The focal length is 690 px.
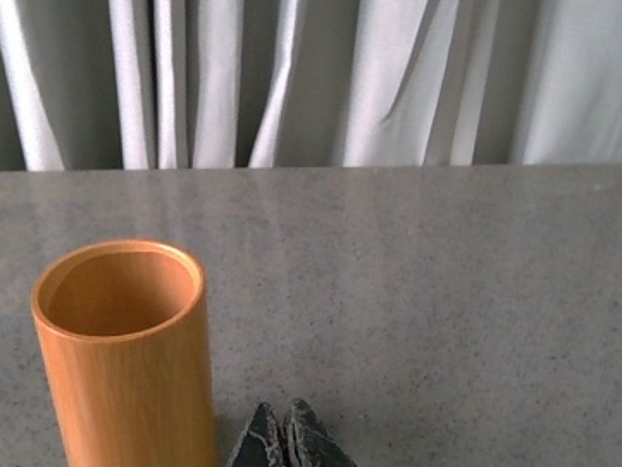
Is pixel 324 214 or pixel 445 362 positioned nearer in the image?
pixel 445 362

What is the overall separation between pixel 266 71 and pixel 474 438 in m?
0.402

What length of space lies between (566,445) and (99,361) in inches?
11.06

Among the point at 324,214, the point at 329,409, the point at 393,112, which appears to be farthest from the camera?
the point at 393,112

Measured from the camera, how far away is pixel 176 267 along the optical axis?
334mm

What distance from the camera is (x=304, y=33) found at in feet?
2.127

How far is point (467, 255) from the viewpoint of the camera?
58.5 cm

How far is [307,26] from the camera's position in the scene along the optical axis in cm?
64.8

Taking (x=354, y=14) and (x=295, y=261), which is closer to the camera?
(x=295, y=261)

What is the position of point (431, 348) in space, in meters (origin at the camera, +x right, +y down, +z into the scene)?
(0.082, 0.079, 0.481)

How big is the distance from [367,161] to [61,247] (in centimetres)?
31.8

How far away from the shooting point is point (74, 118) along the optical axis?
678mm

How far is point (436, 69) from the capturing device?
0.653 metres

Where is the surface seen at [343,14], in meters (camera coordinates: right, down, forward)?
(0.029, -0.204, 0.658)

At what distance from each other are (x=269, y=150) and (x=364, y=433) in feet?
1.175

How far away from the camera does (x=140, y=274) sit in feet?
1.129

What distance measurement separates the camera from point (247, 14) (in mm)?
627

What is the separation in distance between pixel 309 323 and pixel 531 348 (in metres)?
0.153

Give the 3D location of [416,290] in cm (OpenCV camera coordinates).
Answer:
(7.9, 4.4, 53.8)

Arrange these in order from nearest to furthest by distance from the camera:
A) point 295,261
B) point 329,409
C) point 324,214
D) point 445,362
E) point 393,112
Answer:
point 329,409
point 445,362
point 295,261
point 324,214
point 393,112

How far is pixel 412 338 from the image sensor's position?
489mm

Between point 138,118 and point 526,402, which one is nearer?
point 526,402
